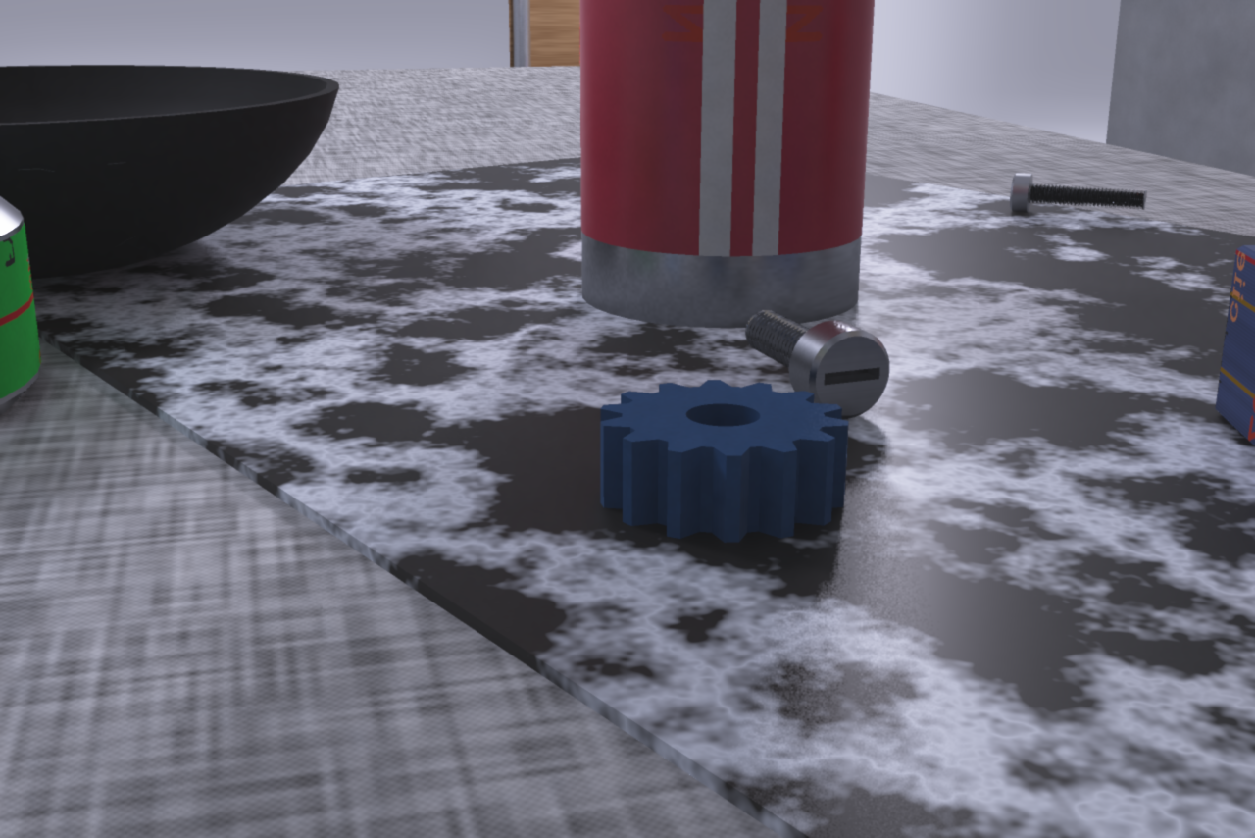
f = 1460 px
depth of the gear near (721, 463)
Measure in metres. 0.190 meters
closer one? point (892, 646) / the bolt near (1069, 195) point (892, 646)
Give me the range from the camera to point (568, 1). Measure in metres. 2.289 meters
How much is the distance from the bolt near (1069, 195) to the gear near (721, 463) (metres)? 0.275 meters
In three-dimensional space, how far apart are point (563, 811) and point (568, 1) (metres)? 2.264 meters
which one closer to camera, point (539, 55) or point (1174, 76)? point (1174, 76)
